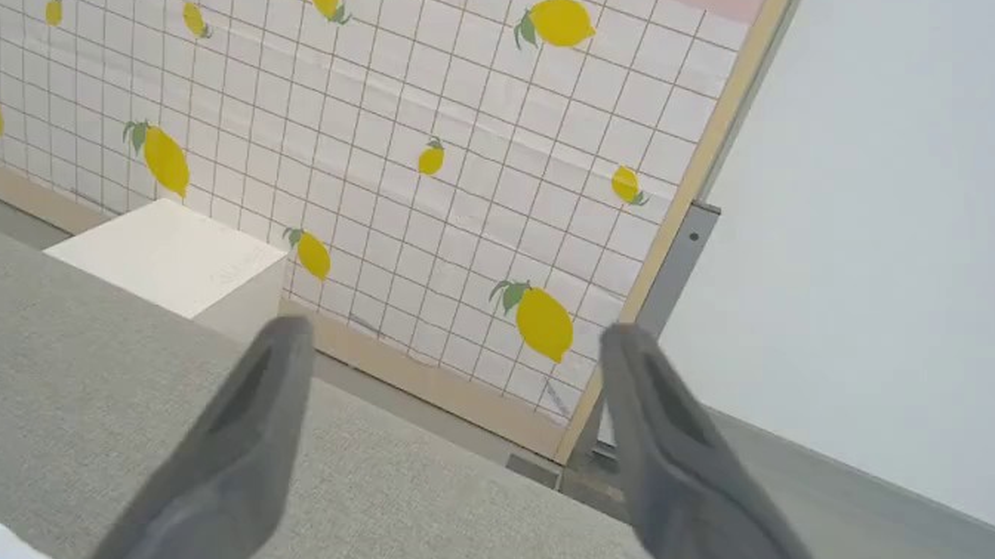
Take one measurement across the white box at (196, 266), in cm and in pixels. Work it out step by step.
Physical span ≈ 25.8 cm
Edge pixels: (103, 225), (277, 303)
Span in the image = √((277 - 103)² + (303 - 225)²) = 191 px
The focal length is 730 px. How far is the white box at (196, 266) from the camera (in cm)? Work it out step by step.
Distance from the camera = focal length · physical span / span in the image = 730 · 25.8 / 191 = 98.6 cm
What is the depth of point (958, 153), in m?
0.819
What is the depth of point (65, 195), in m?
1.167
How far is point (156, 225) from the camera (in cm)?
103.3
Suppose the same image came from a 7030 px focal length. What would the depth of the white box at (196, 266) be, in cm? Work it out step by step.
Distance from the camera = focal length · physical span / span in the image = 7030 · 25.8 / 191 = 949.6 cm
